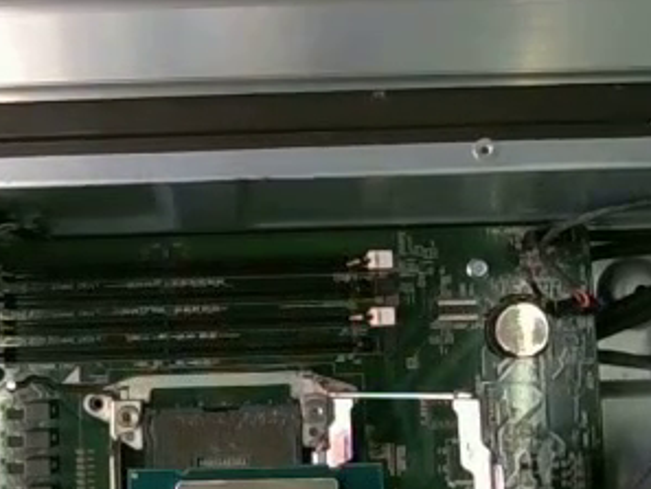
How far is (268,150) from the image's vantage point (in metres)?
0.187

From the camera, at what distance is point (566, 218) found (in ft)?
1.102

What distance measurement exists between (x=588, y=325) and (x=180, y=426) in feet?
0.523

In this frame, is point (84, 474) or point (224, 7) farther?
point (224, 7)

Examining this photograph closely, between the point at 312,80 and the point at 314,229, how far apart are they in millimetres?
65

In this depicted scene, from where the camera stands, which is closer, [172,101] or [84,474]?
[172,101]

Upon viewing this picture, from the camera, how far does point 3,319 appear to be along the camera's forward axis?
31.3 centimetres

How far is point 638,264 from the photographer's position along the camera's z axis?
36.5cm

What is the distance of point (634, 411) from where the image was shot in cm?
35.7

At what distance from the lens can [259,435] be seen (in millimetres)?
321

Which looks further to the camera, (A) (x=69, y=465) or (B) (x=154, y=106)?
(A) (x=69, y=465)

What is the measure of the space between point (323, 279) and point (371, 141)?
0.147 meters

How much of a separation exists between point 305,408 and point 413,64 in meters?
0.147

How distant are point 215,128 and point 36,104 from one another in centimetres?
3.9

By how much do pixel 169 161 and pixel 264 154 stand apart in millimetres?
20

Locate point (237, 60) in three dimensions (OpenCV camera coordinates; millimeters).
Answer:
(-37, -75, 356)

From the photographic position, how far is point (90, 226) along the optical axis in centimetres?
31.2

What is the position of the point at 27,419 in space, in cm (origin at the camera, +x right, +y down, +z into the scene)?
(-11.1, 6.5, 30.9)

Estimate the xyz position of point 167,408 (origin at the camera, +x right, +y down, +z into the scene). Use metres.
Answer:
(-0.059, 0.062, 0.319)

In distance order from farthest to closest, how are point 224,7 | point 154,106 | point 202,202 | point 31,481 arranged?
1. point 224,7
2. point 31,481
3. point 202,202
4. point 154,106

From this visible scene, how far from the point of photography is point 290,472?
0.530 feet

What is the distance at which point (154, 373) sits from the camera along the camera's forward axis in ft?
1.056

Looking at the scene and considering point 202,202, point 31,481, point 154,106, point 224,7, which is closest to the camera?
point 154,106
